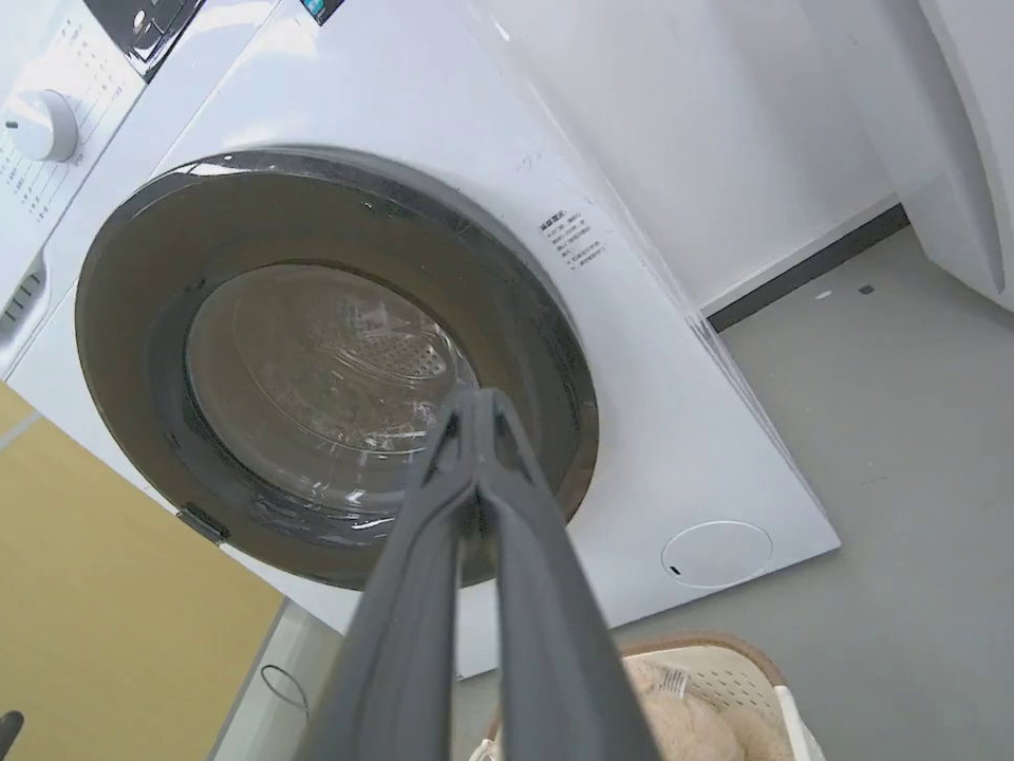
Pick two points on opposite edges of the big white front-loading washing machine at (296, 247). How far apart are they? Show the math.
Real span ≈ 82.2 cm
Edges: (41, 52), (734, 582)
Apparent span = √((734 − 41)² + (582 − 52)²) = 872 px
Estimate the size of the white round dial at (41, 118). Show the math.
Real span ≈ 5.2 cm
Edges: (41, 91), (41, 160)
Apparent span = 160 − 91 = 69 px
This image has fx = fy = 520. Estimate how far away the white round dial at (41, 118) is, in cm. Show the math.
Depth = focal length × real span / apparent span = 520 × 5.2 / 69 = 39.2 cm
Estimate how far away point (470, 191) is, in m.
0.386
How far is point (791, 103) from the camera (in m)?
0.747
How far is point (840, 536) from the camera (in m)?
0.570
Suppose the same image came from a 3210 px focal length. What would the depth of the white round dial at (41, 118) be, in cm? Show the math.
Depth = focal length × real span / apparent span = 3210 × 5.2 / 69 = 241.9 cm
